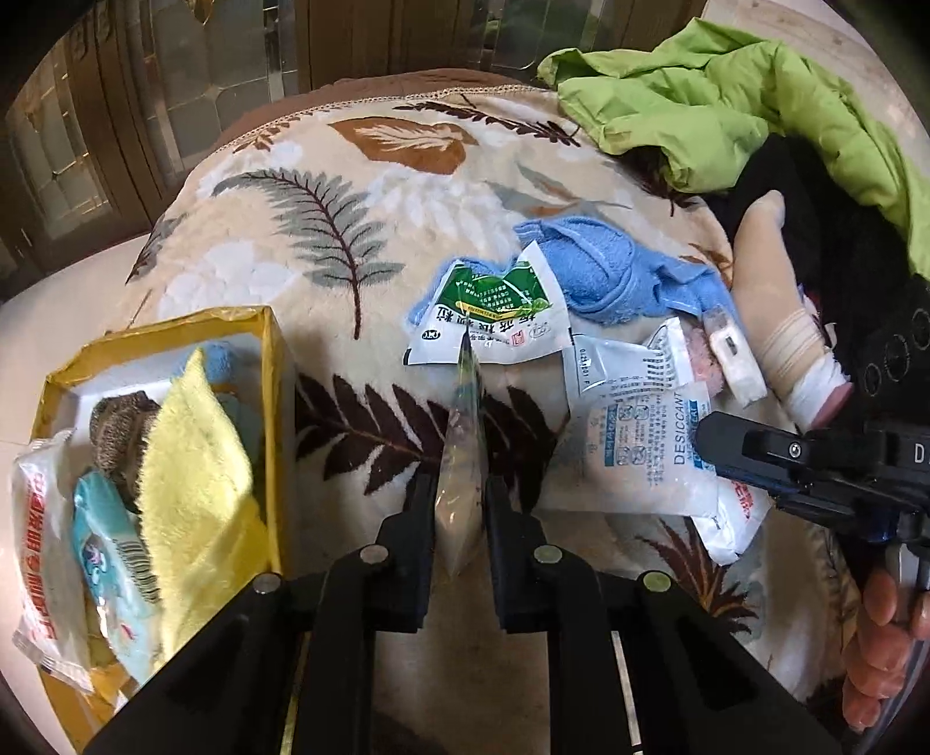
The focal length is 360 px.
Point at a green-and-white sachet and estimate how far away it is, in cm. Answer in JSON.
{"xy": [494, 320], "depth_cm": 16.5}
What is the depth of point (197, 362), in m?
0.098
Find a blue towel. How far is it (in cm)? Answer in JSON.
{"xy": [605, 273], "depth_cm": 17.6}
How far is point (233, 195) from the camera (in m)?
0.223
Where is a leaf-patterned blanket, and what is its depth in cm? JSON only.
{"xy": [326, 175], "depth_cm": 24.0}
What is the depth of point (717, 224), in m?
0.272
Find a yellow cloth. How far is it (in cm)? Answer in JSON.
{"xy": [192, 465], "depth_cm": 9.2}
